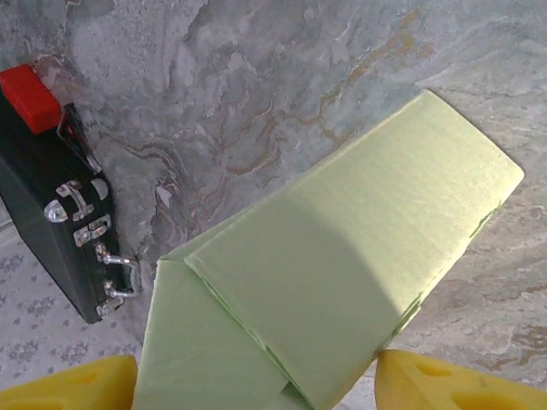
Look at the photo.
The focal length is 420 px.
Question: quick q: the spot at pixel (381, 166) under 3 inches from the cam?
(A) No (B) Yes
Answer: (A) No

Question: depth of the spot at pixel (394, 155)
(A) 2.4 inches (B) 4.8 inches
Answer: (B) 4.8 inches

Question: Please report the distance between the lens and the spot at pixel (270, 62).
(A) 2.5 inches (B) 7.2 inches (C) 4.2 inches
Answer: (B) 7.2 inches

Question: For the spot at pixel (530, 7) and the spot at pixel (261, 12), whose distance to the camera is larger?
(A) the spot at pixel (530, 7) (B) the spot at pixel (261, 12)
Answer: (B) the spot at pixel (261, 12)

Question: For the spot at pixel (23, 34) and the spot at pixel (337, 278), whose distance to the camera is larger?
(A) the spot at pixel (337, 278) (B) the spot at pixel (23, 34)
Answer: (B) the spot at pixel (23, 34)

